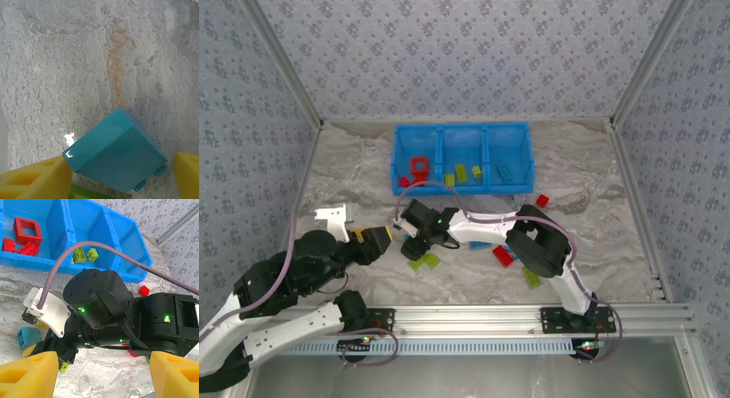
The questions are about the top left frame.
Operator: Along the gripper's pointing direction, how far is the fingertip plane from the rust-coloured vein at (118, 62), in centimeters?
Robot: Looks like 4.8cm.
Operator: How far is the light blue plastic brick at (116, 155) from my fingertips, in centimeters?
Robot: The fingertips are 2.5cm from the light blue plastic brick at (116, 155).
